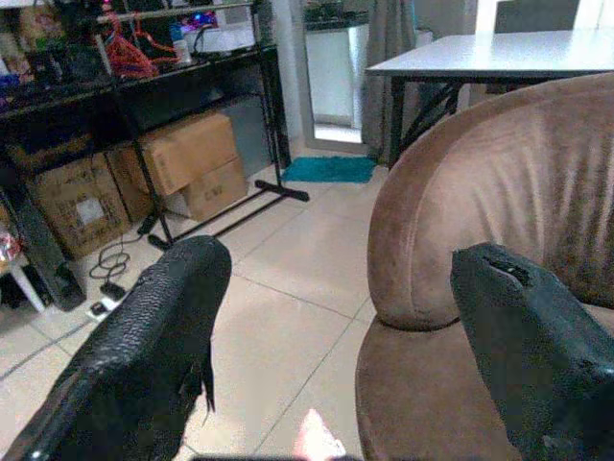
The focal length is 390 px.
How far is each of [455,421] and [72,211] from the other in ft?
5.205

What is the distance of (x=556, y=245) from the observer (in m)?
0.663

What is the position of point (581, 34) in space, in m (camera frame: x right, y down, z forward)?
(0.801, -0.578, 1.172)

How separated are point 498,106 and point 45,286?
4.760 ft

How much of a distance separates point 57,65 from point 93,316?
35.12 inches

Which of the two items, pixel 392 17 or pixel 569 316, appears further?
pixel 392 17

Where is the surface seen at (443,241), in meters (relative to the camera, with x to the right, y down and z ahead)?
(0.204, 0.020, 0.609)

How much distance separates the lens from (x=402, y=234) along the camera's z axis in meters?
0.603

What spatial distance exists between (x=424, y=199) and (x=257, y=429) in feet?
2.264

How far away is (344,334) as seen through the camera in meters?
1.157

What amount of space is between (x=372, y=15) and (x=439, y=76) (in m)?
1.012

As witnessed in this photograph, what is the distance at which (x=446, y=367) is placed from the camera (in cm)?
59.1

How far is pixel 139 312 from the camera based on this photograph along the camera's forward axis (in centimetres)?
6.5

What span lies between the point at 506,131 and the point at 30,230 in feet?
4.436

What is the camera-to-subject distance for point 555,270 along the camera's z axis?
2.220 ft

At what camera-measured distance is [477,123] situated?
2.198 feet

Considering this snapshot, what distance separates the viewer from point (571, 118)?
654mm

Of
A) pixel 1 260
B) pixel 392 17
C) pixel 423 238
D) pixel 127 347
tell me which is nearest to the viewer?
pixel 127 347

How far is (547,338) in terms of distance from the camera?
6.5cm

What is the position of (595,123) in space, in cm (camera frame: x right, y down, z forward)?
(46.2, -17.1, 64.1)

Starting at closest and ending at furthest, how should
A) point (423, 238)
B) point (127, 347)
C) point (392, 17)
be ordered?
1. point (127, 347)
2. point (423, 238)
3. point (392, 17)

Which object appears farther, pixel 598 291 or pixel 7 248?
pixel 7 248

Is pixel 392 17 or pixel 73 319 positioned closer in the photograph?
pixel 73 319
